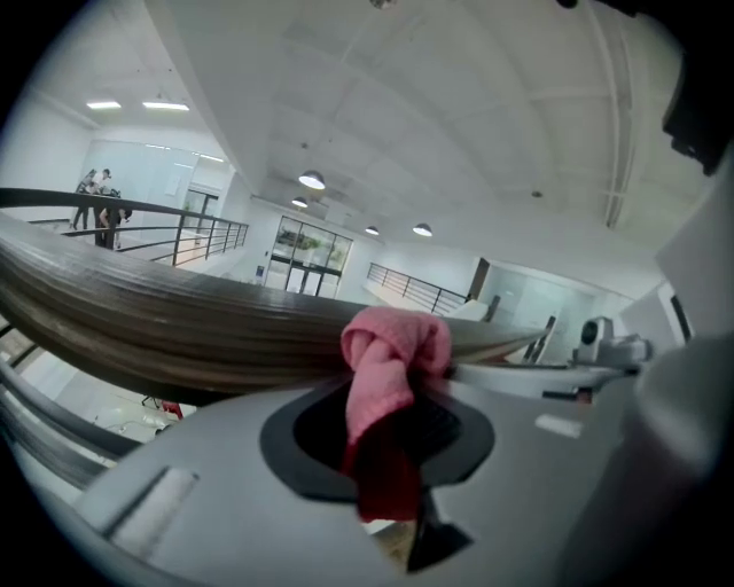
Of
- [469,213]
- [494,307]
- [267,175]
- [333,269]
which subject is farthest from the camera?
[333,269]

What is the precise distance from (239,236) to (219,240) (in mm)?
2036

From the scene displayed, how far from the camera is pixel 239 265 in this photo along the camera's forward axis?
19.346 ft

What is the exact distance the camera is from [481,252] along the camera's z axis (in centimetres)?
408.3

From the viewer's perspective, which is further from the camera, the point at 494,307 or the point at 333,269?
the point at 333,269

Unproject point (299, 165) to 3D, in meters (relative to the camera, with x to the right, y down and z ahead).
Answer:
(-2.166, -3.743, 4.606)

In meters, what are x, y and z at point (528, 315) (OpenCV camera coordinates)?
(4.740, 0.947, 4.011)

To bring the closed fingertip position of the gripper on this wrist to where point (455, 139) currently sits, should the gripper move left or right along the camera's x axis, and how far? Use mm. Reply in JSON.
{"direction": "right", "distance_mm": 1545}

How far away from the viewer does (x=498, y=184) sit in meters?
2.92

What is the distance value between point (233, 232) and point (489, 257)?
7291 mm

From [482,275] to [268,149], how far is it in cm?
745.8

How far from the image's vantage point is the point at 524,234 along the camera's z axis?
3.16 m

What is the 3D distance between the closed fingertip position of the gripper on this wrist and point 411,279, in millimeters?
6371

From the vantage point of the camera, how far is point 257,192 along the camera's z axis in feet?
16.42

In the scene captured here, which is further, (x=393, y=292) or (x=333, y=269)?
(x=333, y=269)

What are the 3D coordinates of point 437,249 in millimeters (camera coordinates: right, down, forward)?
(2420, -1226, 5765)

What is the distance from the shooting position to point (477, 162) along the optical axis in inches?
104.01

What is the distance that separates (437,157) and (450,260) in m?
3.17

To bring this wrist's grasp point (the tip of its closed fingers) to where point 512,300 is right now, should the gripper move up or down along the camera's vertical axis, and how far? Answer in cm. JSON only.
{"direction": "down", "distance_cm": 47.6}

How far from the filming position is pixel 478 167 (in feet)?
9.11

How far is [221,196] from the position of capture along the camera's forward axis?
9.665 ft

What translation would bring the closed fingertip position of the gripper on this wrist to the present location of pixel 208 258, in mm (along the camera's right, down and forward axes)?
(-3239, -570, 2607)

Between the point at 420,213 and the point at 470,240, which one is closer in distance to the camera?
the point at 470,240

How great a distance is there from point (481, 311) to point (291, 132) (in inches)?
242.25

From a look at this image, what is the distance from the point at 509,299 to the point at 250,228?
9506 millimetres

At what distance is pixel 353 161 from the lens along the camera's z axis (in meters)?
4.01

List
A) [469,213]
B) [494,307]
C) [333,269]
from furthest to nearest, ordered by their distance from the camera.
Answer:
[333,269] > [469,213] > [494,307]
